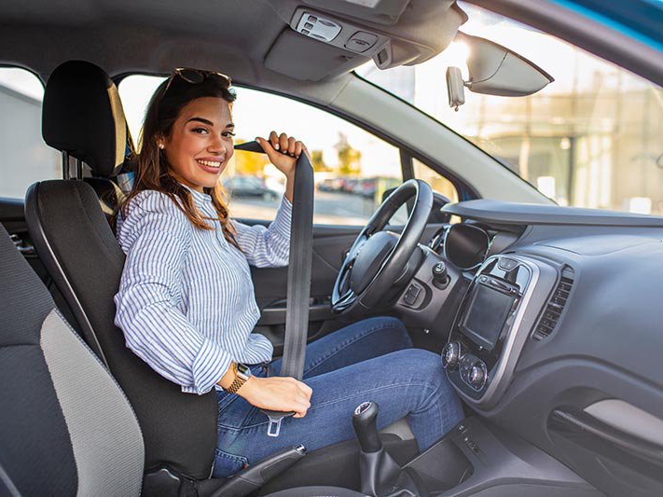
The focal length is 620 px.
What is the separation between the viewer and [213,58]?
2290 mm

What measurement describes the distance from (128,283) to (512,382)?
0.85 metres

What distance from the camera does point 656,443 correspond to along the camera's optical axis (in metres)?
1.05

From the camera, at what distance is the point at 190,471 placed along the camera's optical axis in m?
1.39

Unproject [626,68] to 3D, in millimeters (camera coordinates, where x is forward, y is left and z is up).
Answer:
(758, -365, 223)

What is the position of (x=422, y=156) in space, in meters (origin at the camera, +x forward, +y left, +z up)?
(2.36, -0.35, 0.35)

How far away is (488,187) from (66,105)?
1.45m

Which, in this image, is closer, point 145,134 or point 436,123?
point 145,134

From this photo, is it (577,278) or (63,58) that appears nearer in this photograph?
(577,278)

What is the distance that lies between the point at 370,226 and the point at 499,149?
0.66m

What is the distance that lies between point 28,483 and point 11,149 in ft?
15.4

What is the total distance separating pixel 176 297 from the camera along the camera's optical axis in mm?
1399

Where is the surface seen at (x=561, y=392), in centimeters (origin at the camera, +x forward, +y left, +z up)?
(122, -46, -29)

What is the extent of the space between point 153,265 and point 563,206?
3.73 ft

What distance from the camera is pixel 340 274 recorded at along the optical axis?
2096 mm

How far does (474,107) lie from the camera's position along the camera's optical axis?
1.93m

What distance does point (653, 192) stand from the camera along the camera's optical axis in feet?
5.67

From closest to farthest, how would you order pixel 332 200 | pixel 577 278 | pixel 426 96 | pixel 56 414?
1. pixel 56 414
2. pixel 577 278
3. pixel 426 96
4. pixel 332 200

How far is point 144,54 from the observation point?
2300 mm

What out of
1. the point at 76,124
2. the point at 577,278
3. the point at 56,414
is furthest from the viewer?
the point at 76,124

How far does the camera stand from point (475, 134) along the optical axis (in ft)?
7.85

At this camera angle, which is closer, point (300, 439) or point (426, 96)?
point (300, 439)

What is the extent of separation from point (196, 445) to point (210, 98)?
90 cm
